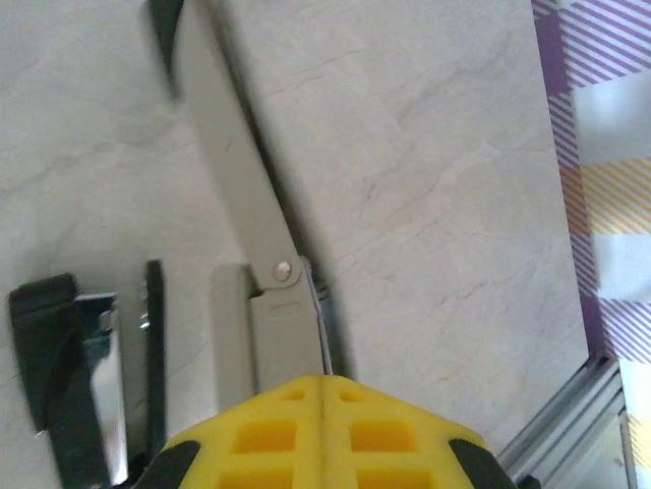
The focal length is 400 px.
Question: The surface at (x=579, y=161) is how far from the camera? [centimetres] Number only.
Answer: 47.7

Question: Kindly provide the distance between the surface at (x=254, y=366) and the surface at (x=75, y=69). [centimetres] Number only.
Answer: 17.2

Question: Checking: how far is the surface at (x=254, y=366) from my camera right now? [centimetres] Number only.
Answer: 12.7

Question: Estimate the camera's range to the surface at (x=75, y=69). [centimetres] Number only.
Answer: 19.3

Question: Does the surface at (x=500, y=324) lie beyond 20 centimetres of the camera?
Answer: Yes

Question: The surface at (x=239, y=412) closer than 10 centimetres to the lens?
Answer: Yes

